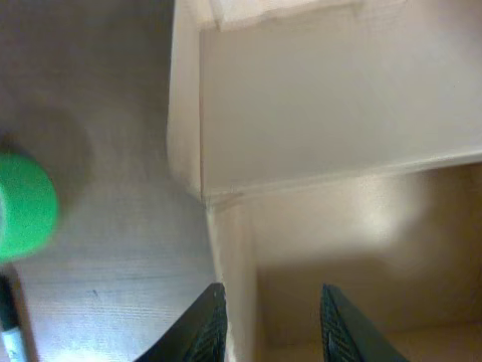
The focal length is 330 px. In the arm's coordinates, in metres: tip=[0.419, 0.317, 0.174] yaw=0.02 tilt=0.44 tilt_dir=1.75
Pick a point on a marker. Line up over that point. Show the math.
Marker: at (3, 298)
Where the gripper would land: (290, 222)
Error right in the image ≈ -0.252 m
Error up in the image ≈ -0.071 m
Image right, in the arm's axes = (cos(yaw), sin(yaw)) = (cos(0.02), sin(0.02)) = (1.000, 0.020)
Image up, in the arm's axes = (-sin(yaw), cos(yaw)) = (-0.020, 1.000)
Move = error right · image right + error up · image up = -0.252 · (1.000, 0.020) + (-0.071) · (-0.020, 1.000) = (-0.251, -0.076) m
Goal = tip + move = (0.419, 0.317) + (-0.251, -0.076) = (0.168, 0.241) m
Length of the move = √((-0.251)² + (-0.076)²) = 0.262 m
Lined up to begin with (within 0.02 m)? 0.262 ≥ 0.02, so no
